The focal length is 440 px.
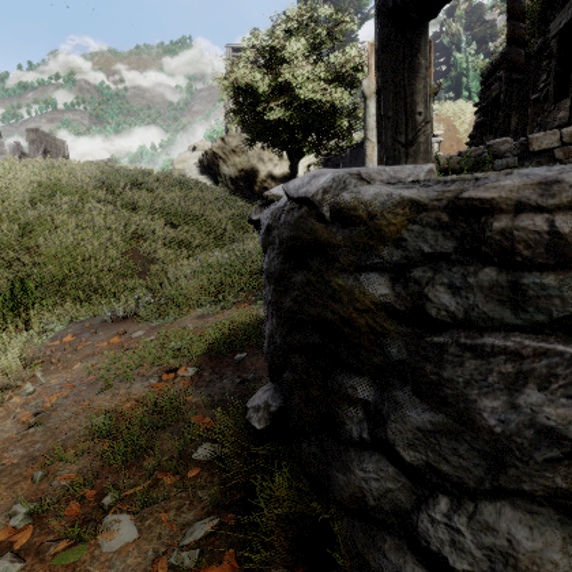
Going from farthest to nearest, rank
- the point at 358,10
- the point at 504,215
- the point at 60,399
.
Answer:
the point at 358,10
the point at 60,399
the point at 504,215

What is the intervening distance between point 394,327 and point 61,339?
4.14 meters

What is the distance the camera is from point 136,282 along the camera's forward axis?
18.3 ft

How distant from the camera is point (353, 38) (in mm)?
35264

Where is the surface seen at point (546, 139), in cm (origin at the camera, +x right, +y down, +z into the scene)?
(208, -117, 351)

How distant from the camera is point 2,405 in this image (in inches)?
110

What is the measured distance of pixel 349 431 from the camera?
95 centimetres

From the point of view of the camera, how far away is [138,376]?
8.79 feet

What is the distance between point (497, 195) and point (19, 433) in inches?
100

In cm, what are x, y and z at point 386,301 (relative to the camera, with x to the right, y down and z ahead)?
(19, 3, 84)

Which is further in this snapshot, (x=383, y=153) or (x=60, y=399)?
(x=60, y=399)

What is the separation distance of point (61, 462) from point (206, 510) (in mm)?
872

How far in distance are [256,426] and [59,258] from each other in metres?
5.72

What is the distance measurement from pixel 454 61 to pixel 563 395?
130ft

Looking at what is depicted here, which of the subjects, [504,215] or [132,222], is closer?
[504,215]

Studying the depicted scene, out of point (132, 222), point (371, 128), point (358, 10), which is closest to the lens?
point (132, 222)

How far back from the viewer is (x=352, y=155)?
2174 cm

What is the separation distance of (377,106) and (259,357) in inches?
61.2

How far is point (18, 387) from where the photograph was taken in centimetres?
305

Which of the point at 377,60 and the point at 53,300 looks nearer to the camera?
the point at 377,60

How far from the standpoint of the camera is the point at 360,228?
33.4 inches

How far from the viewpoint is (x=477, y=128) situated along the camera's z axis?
38.3 ft

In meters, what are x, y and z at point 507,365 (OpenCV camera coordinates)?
(0.34, 0.12, 0.68)
